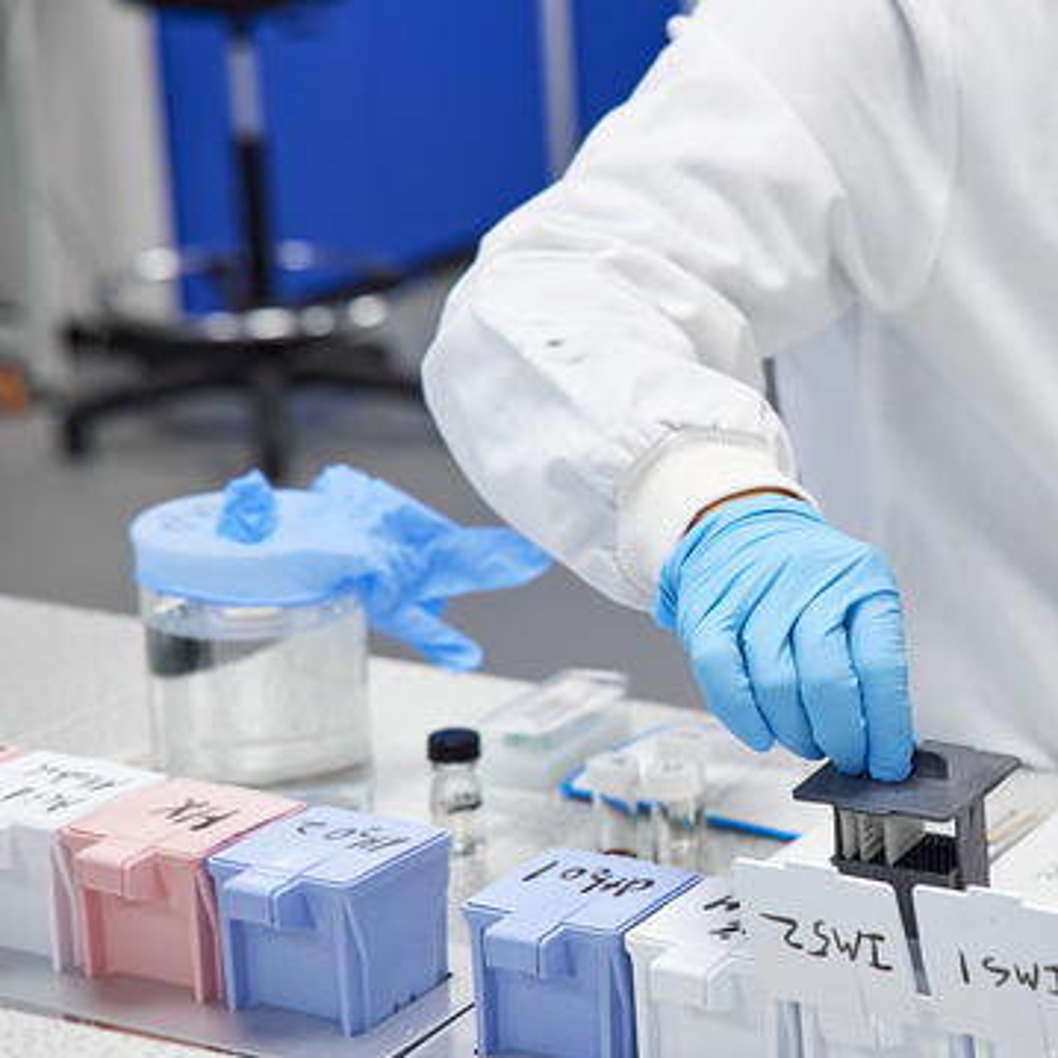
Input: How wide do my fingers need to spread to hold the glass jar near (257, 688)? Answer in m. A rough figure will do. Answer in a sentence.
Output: In reality, the glass jar near (257, 688) is 0.1 m wide.
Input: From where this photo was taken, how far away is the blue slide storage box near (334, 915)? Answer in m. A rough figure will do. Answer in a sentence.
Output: Relative to the camera, the blue slide storage box near (334, 915) sits at a depth of 1.2 m.
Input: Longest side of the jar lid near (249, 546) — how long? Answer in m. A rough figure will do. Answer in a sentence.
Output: The object referred to as the jar lid near (249, 546) is roughly 0.1 m long.
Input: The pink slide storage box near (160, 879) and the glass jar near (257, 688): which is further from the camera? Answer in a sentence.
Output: In this photo, of the pink slide storage box near (160, 879) and the glass jar near (257, 688), the more distant one is the glass jar.
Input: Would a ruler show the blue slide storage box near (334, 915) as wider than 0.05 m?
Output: Yes
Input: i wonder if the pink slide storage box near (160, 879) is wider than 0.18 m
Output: No
